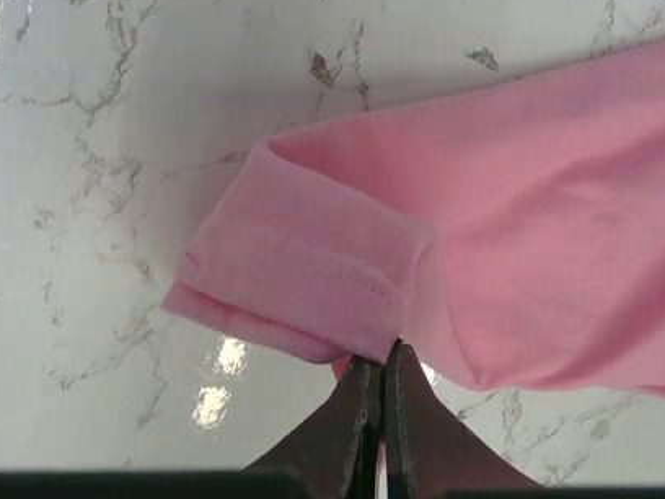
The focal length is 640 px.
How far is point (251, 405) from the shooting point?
253 mm

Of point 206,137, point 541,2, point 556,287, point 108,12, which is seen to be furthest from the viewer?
point 556,287

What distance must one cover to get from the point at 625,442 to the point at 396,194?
0.715ft

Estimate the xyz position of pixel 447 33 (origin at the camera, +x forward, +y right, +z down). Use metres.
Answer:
(0.226, 0.041, -0.076)

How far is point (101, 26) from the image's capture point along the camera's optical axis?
0.19 metres

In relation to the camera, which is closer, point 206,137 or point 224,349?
point 206,137

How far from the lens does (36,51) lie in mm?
190

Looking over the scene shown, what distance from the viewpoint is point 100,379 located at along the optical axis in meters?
0.23

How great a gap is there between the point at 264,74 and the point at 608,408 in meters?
0.25

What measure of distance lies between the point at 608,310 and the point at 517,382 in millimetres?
54

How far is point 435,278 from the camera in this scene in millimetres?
253

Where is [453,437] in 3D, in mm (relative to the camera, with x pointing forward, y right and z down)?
(91, 18, 28)

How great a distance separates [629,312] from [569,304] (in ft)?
0.12

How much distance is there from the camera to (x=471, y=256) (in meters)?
0.25

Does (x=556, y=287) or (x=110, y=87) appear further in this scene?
(x=556, y=287)

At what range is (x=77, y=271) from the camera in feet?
0.70

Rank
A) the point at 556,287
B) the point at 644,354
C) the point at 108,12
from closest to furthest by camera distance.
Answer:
the point at 108,12, the point at 556,287, the point at 644,354

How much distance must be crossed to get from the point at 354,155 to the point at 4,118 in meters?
0.11

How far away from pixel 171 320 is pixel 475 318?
12.2cm

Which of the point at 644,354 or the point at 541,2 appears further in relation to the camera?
the point at 644,354

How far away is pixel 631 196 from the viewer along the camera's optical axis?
26.1 cm

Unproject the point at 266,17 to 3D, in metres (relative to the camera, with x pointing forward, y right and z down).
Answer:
(0.206, -0.020, -0.073)

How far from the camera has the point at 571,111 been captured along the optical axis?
0.24 metres
